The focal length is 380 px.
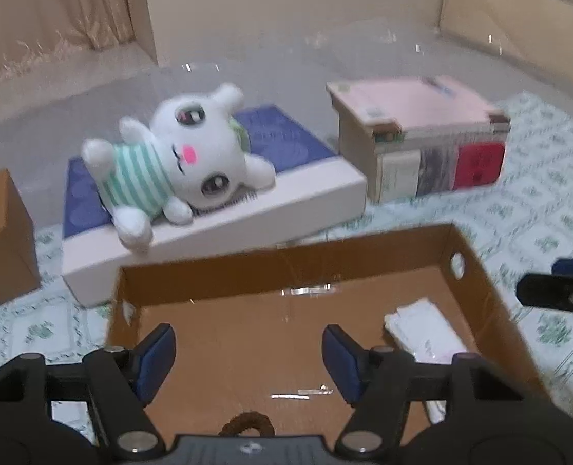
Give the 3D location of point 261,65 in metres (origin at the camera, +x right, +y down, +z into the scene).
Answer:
(-0.061, -0.453, 0.971)

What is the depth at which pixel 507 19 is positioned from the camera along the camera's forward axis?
1.129 metres

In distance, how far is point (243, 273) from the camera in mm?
363

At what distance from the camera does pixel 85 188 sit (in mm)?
452

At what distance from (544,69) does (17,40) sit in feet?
7.236

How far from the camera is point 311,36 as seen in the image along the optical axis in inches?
47.91

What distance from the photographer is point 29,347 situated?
0.330m

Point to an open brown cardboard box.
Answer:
(291,263)

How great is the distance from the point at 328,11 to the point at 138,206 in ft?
3.857

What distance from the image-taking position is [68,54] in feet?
4.793

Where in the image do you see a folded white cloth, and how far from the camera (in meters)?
(424, 329), 0.322 meters

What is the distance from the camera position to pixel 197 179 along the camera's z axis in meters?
0.366

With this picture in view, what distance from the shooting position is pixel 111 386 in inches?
2.95

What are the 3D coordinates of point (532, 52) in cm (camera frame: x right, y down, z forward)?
(92.7, -65.9, 108.8)

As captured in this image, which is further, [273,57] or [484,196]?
[273,57]

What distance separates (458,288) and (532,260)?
13.8 cm

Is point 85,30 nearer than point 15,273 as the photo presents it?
No

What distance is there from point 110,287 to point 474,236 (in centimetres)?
43.1

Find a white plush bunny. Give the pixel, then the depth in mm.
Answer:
[178,160], 356 mm

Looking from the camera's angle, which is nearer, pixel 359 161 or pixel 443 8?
pixel 359 161
